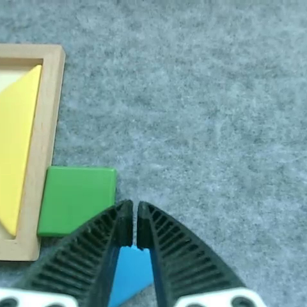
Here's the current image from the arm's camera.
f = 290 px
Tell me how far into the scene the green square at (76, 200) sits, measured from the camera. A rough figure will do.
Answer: 144 millimetres.
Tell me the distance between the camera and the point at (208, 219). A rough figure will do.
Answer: 150 millimetres.
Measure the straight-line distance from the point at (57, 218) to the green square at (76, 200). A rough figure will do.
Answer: 12 millimetres.
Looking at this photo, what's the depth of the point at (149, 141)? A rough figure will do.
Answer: 163 millimetres.
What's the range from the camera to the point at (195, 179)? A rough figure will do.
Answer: 157 millimetres.
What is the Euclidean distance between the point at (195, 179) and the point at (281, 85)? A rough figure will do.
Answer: 79 millimetres.
